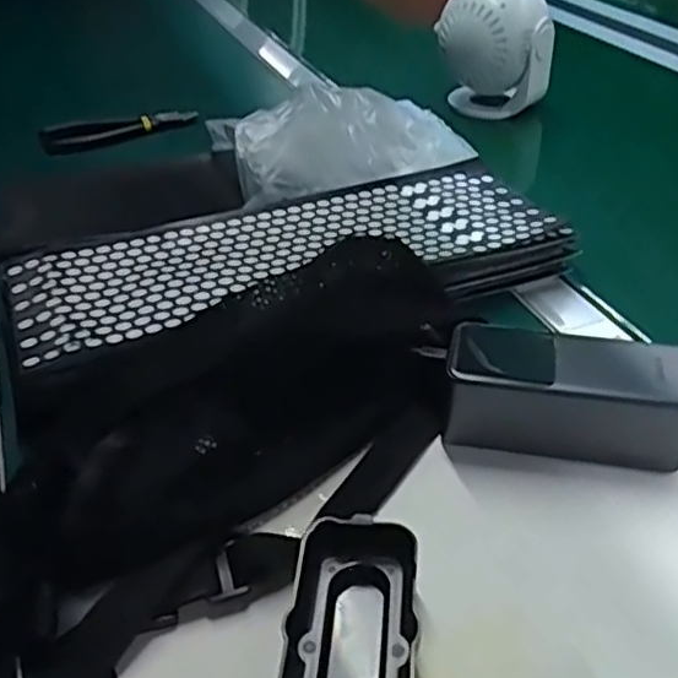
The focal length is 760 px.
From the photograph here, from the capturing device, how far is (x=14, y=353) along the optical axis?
0.447 m

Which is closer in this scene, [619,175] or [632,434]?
[632,434]

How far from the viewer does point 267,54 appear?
90.78 inches

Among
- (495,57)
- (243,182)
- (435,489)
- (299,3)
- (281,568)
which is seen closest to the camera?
(281,568)

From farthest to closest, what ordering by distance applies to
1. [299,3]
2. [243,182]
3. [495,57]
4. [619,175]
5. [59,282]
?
[299,3], [619,175], [495,57], [243,182], [59,282]

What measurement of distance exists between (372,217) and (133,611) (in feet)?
1.081

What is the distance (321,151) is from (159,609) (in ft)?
1.264

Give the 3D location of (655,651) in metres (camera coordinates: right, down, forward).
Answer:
(0.135, 0.133, 0.314)

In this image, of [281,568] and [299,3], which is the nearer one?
[281,568]

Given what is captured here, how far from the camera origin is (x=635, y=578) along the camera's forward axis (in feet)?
1.134

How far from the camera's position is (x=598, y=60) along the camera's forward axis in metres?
0.819

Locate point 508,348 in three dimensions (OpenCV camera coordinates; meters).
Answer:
(0.092, 0.005, 0.410)

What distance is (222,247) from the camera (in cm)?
53.3

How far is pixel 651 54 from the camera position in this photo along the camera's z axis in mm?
817

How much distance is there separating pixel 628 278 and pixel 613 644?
0.711 m

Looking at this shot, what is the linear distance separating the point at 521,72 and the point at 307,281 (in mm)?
485

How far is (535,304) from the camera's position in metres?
0.556

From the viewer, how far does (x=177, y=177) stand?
712 millimetres

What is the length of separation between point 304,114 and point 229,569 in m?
0.397

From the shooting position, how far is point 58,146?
2.519 feet

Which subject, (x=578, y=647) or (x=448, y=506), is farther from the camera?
(x=448, y=506)

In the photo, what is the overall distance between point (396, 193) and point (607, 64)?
15.26 inches

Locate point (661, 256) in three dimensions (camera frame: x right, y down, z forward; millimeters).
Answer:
(400, -102, 930)
